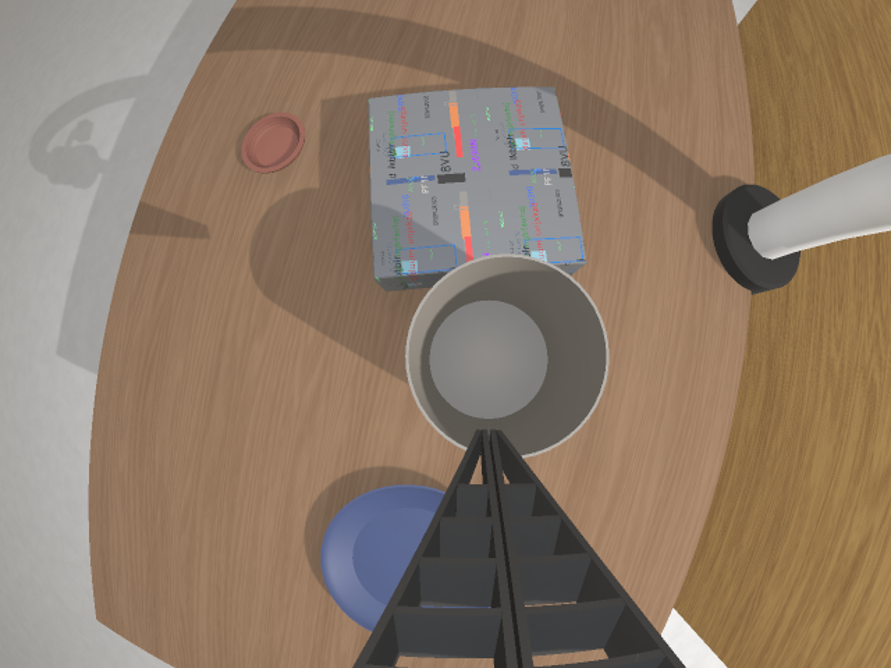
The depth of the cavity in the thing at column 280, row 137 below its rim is 9 millimeters.
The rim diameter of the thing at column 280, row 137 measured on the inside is 48 millimeters.
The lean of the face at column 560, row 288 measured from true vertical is 0°.
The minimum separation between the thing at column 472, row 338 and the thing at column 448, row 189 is 10 millimeters.
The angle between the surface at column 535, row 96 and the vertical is 90°.
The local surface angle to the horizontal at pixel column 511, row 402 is 1°.
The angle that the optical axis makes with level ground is 86°.
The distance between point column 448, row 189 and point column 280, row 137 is 164 millimeters.
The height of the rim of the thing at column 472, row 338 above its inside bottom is 116 millimeters.
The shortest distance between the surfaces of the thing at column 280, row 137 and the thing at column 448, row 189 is 58 millimeters.
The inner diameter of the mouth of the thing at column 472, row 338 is 85 millimeters.
